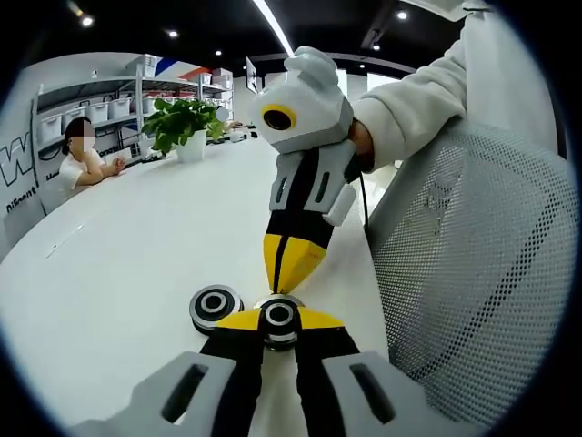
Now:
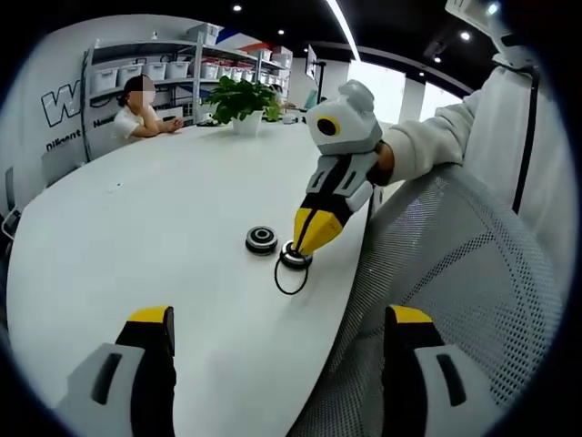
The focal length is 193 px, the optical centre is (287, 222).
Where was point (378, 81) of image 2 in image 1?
hidden
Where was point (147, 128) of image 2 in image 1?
[91, 175]
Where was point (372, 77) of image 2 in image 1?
hidden
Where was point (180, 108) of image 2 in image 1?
[128, 149]
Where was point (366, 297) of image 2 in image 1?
[405, 341]
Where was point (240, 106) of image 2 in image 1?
[179, 130]
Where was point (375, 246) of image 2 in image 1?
[386, 259]
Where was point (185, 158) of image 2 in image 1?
[124, 200]
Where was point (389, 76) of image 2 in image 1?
hidden
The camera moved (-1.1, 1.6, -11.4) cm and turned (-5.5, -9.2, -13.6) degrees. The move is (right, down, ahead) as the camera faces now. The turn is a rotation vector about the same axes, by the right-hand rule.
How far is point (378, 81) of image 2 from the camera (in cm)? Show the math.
Same point in image 1: hidden, so can't triangulate
Depth by eye ~ 386.2 cm
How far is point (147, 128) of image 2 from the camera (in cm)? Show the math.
Same point in image 1: (91, 175)
Lens distortion: too large to triangulate
Depth by eye ~ 82.3 cm
